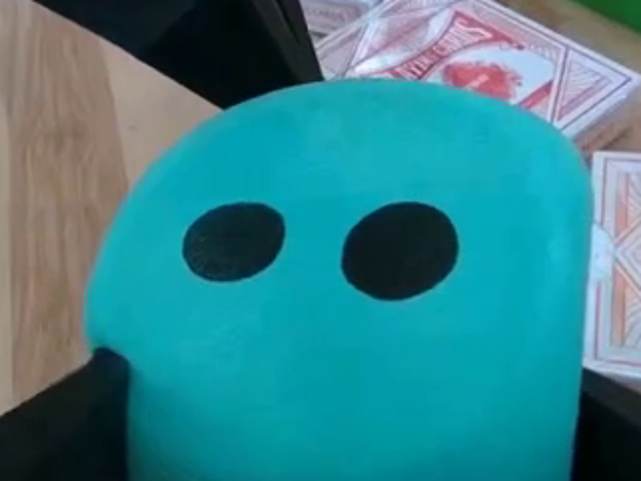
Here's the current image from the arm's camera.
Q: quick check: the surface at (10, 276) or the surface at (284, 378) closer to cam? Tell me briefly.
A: The surface at (284, 378) sits closer.
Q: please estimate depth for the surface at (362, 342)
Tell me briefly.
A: The depth is 8.9 centimeters.
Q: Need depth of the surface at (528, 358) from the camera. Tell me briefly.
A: The camera is 8.3 centimeters from the surface at (528, 358).
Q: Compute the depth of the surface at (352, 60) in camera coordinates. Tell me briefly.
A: Roughly 21.3 centimeters.
